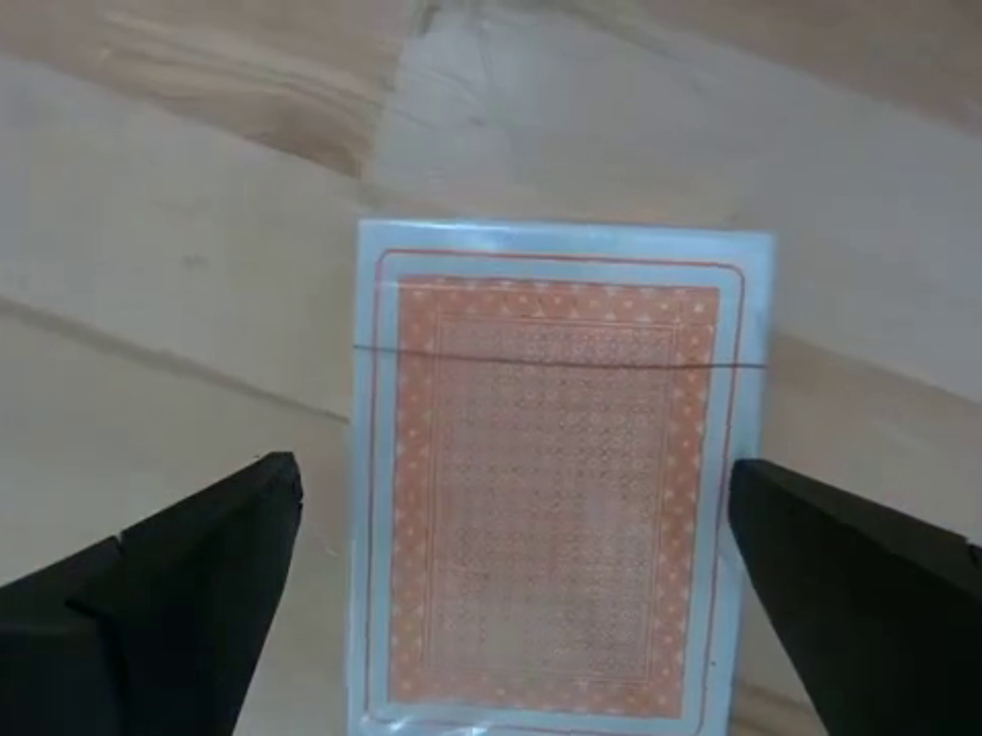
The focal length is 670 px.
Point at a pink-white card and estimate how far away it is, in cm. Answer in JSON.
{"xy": [563, 338], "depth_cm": 10.9}
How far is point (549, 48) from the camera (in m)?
0.110
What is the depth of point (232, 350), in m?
0.118
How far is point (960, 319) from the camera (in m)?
0.114
